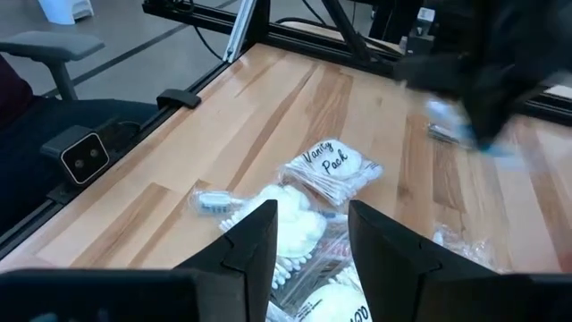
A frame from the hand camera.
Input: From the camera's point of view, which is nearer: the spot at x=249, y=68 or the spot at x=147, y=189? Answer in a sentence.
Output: Of the spot at x=147, y=189 and the spot at x=249, y=68, the one nearer the lens is the spot at x=147, y=189.
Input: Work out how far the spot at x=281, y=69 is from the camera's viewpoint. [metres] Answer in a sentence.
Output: The spot at x=281, y=69 lies at roughly 0.536 meters from the camera.
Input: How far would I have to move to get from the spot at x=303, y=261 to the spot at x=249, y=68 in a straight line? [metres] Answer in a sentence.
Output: The Euclidean distance from the spot at x=303, y=261 to the spot at x=249, y=68 measures 0.387 meters.
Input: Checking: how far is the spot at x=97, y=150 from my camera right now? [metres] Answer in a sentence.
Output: By my estimate, the spot at x=97, y=150 is 0.303 meters from the camera.
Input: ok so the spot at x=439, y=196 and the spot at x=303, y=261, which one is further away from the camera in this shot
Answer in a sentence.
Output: As for the spot at x=439, y=196 and the spot at x=303, y=261, the farther away is the spot at x=439, y=196.
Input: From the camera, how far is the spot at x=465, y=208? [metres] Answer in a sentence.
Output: Looking through the camera, the spot at x=465, y=208 is about 0.343 meters away.
